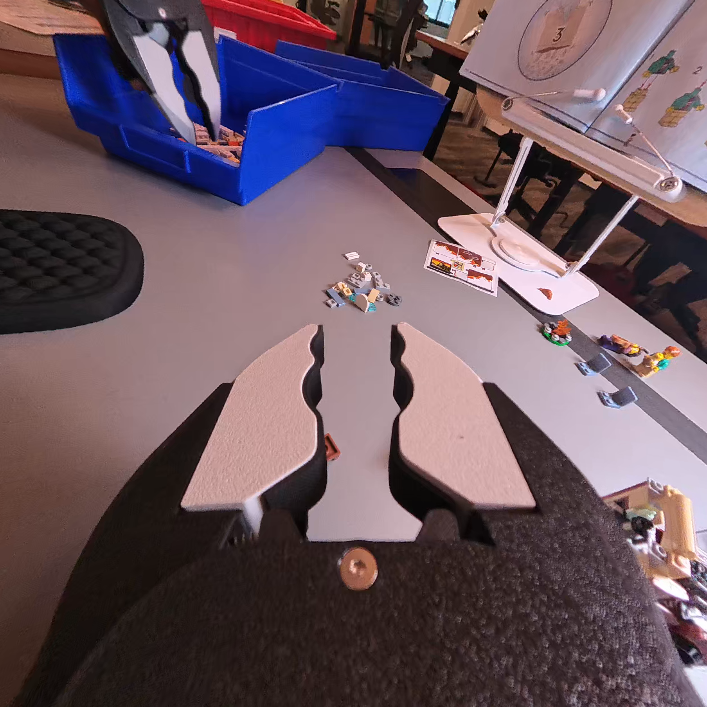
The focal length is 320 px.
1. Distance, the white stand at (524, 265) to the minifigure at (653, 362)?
192 mm
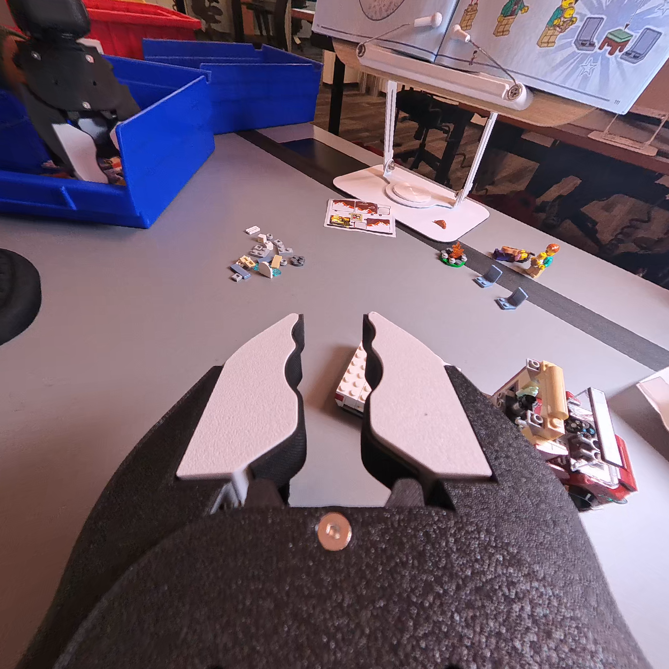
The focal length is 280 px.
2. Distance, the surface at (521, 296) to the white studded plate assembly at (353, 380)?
227 mm
